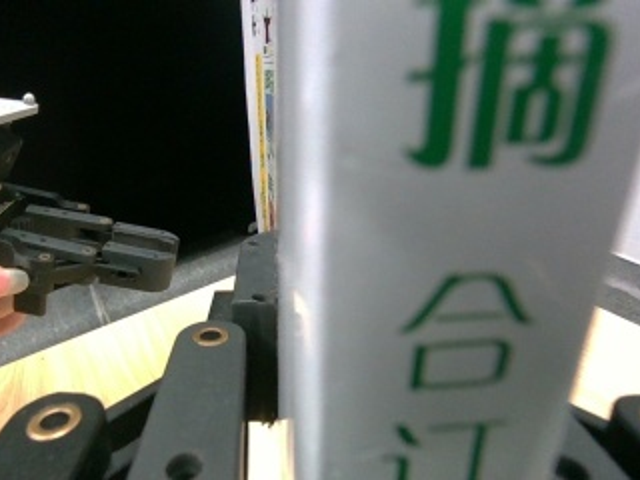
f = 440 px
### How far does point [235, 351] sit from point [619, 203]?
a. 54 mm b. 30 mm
a

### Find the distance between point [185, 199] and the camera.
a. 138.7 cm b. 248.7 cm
a

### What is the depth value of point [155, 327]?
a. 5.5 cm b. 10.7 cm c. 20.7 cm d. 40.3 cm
d

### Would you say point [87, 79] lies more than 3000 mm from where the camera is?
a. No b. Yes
a

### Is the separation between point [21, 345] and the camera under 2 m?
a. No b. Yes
b

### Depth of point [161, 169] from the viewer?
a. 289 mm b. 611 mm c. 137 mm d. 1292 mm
d

